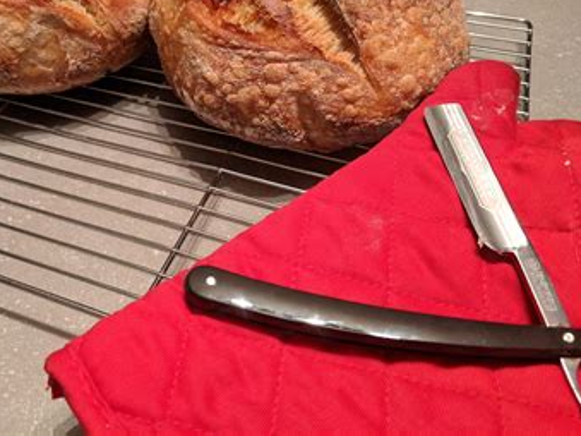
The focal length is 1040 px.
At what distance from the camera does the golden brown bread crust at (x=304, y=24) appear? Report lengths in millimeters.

681 millimeters.

